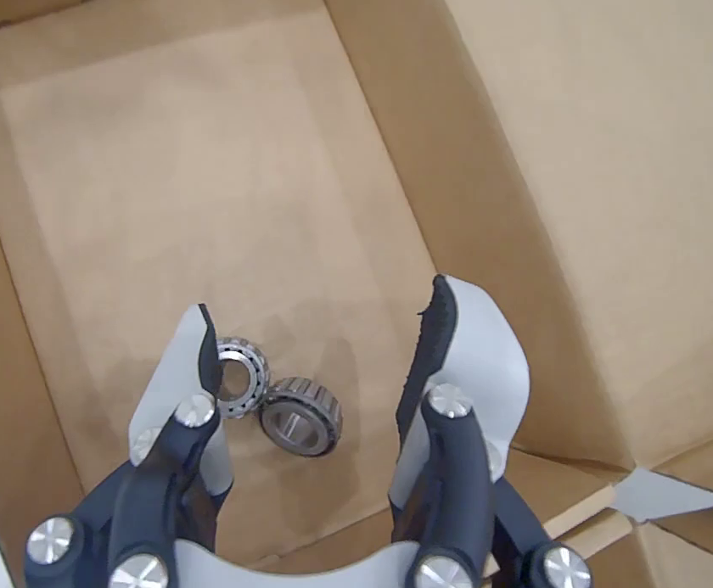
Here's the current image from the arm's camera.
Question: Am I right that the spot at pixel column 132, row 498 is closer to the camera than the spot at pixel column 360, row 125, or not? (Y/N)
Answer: Y

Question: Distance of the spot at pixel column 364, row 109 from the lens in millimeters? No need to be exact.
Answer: roughly 220 mm

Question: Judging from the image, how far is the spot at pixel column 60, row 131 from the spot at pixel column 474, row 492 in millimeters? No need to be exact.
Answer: roughly 228 mm

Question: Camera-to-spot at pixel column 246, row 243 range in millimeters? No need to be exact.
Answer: roughly 195 mm

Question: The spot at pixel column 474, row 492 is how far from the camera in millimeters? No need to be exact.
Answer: roughly 69 mm

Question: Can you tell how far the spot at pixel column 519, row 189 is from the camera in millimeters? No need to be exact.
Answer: roughly 166 mm

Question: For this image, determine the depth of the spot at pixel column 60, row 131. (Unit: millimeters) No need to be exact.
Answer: roughly 180 mm

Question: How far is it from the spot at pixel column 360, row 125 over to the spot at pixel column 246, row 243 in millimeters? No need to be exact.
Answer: roughly 89 mm

